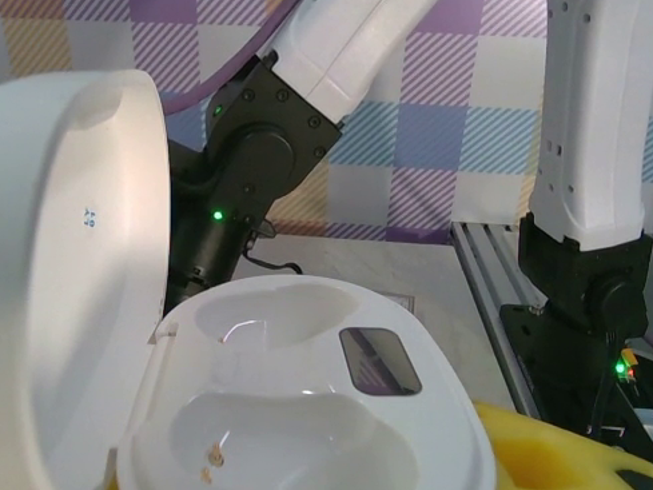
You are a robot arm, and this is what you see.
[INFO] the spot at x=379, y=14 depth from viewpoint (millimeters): 264
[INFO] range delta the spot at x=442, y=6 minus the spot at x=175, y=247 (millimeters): 333
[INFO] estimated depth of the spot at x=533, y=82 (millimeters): 664
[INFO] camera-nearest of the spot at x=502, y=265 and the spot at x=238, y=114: spot at x=238, y=114
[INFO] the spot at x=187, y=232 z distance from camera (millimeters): 293
